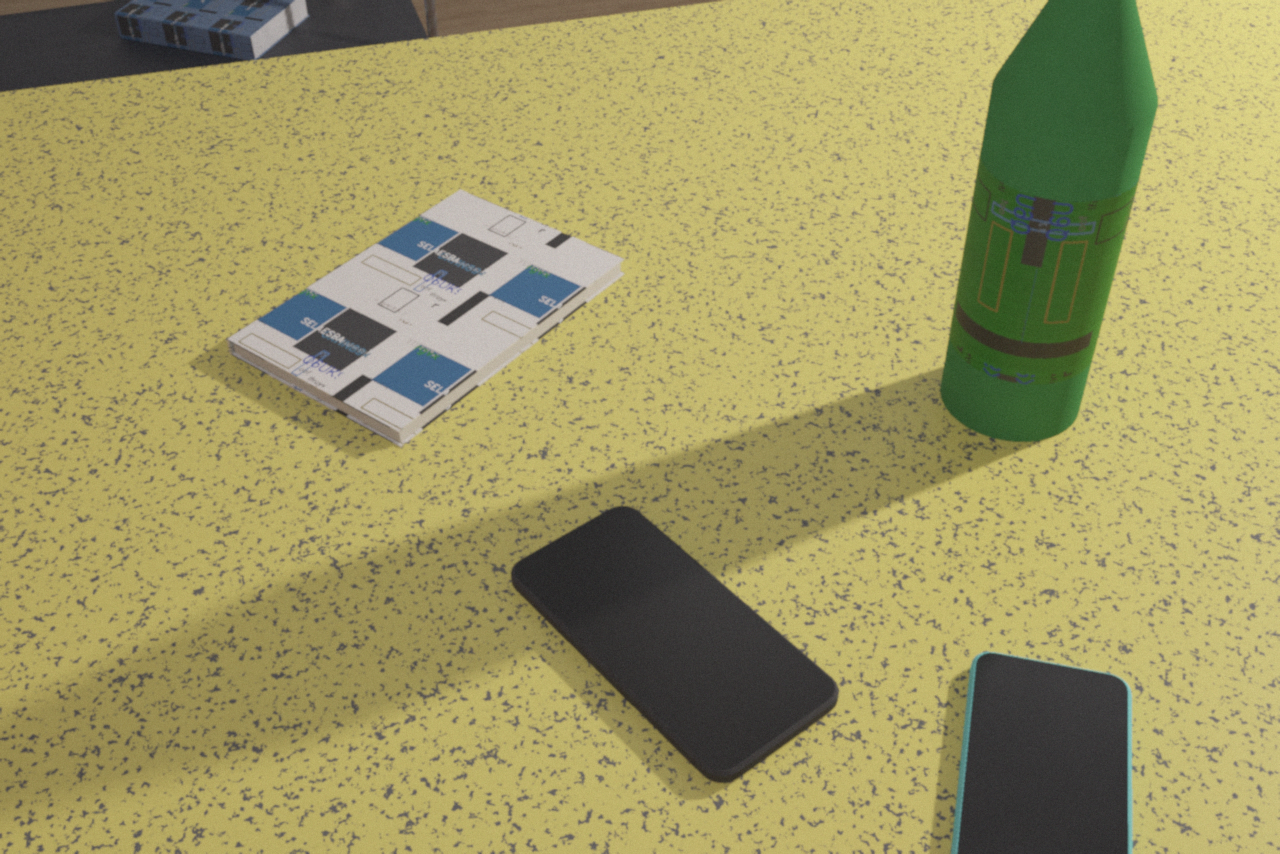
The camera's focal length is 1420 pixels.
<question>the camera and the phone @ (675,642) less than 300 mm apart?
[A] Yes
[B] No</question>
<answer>B</answer>
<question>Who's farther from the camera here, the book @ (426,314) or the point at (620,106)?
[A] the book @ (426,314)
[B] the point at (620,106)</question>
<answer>B</answer>
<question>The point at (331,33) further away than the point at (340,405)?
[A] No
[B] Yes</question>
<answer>B</answer>
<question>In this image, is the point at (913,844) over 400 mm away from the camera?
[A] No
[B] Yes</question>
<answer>B</answer>
